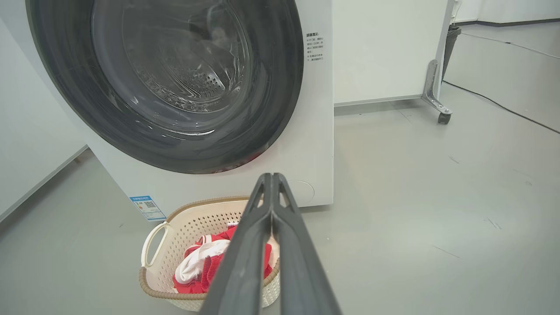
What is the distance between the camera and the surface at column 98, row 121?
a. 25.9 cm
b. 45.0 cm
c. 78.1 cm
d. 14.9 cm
b. 45.0 cm
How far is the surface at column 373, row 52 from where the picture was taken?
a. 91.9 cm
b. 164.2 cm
a. 91.9 cm
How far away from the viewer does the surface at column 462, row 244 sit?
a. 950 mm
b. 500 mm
b. 500 mm
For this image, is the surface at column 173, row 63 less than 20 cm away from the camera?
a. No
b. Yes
a. No
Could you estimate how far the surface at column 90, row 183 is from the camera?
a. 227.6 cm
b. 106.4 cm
b. 106.4 cm
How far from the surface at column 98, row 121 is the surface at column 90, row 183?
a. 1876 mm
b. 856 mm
b. 856 mm
